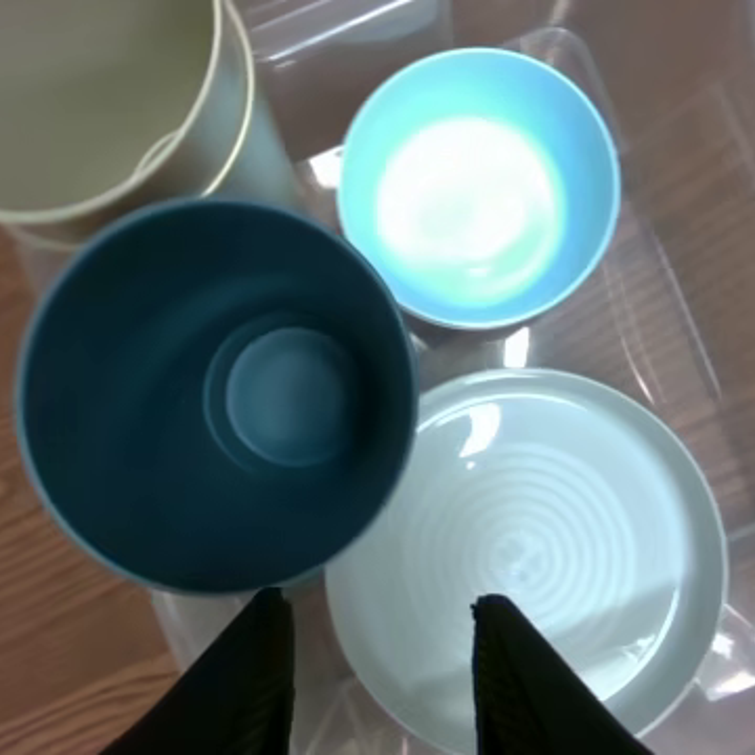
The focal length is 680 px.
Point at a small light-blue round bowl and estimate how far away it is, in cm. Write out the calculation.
Position in the image: (481, 160)
Edges: (394, 75), (568, 295)
Size in pixels = √((568 − 394)² + (295 − 75)²) = 280 px
Actual size ≈ 12.2 cm
Depth = focal length × actual size ÷ size in pixels = 680 × 12.2 ÷ 280 = 29.6 cm
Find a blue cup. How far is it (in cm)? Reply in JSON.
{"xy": [141, 418], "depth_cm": 21.1}
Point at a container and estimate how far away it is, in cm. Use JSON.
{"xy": [747, 315], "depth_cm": 32.2}
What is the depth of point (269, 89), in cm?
28.8
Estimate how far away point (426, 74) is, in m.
0.296
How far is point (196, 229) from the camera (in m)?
0.171
